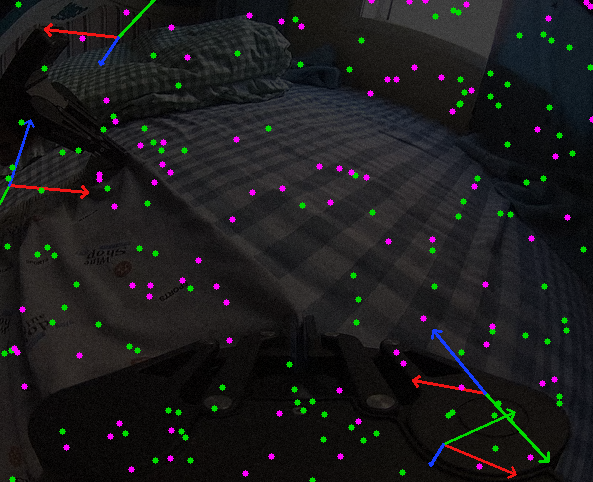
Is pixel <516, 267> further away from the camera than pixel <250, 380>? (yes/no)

yes

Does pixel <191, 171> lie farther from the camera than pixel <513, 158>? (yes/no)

no

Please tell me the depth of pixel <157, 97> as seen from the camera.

~16.5 inches

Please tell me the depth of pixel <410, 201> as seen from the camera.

~13.4 inches

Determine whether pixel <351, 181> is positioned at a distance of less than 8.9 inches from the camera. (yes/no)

no

